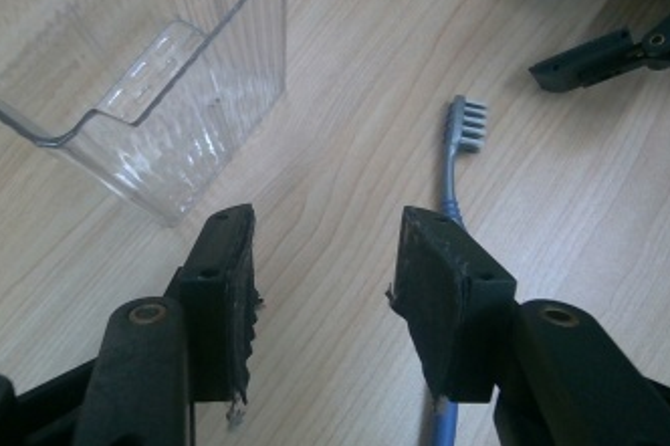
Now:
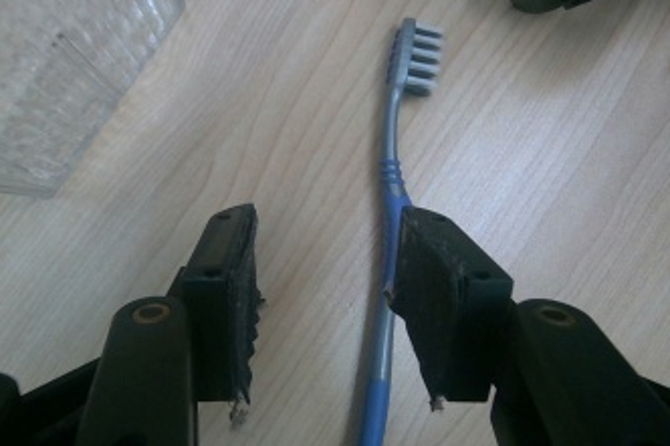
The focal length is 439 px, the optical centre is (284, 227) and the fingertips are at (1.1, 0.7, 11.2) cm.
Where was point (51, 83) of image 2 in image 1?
[179, 140]
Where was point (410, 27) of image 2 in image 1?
[461, 101]
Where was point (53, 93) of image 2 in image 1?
[182, 147]
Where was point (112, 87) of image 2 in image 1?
[227, 144]
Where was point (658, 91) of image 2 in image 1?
out of view
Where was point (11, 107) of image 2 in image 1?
[149, 156]
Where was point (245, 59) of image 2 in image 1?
[331, 125]
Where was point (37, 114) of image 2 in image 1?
[169, 161]
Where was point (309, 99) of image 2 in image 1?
[382, 155]
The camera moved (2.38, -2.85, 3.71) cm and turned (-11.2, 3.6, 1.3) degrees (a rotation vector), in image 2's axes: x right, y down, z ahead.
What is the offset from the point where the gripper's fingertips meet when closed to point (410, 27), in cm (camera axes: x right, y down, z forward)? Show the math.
Match in image 1: (461, 101)
Lens distortion: small
With the camera's turn undone = (461, 101) rotated by (11.2, -3.6, -1.3) degrees = (438, 2)
Parallax in x = 438 − 410 = 28 px
Pixels from centre = 438 − 284 = 154 px
Depth = (focal length × move right − pixels from centre × move ahead) / parallax = (439 × 2.38 − 154 × 3.71) / 28 = (1044.82 − 571.34) / 28 = 473.48 / 28 = 16.9 cm
Right of the camera = (x − centre x) × depth / focal length = (410 − 284) × 16.9 / 439 = 4.9 cm
Down from the camera = (y − centre y) × depth / focal length = (27 − 227) × 16.9 / 439 = -7.7 cm
Offset = (right, down, depth) − fingertips = (4.9, -7.7, 16.9) − (1.1, 0.7, 11.2) = (3.8, -8.4, 5.7) cm
Would closing now pinch that exact spot? no
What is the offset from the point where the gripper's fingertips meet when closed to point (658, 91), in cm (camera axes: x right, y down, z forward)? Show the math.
Match in image 1: out of view, so can't triangulate
Depth ≈ 17.2 cm
Right of the camera ≈ 14.9 cm
Down from the camera ≈ -5.4 cm
Offset = (right, down, depth) − fingertips = (14.9, -5.4, 17.2) − (1.1, 0.7, 11.2) = (13.8, -6.1, 6.0) cm
Would closing now pinch that exact spot? no
